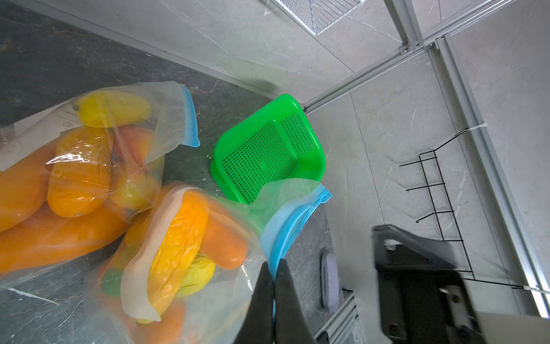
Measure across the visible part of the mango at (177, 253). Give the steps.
Real size ≈ 3.6 cm
Opposite edges: (160, 245), (193, 260)
Size in the image = √((193 - 160)² + (260 - 245)²) = 36 px
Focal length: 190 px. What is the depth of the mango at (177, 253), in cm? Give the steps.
Depth = focal length · real size / size in the image = 190 · 3.6 / 36 = 19.0 cm
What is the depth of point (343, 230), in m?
0.79
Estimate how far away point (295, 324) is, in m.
0.06
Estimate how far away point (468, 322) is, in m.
0.13
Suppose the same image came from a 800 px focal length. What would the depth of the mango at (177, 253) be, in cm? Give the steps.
Depth = focal length · real size / size in the image = 800 · 3.6 / 36 = 80.0 cm
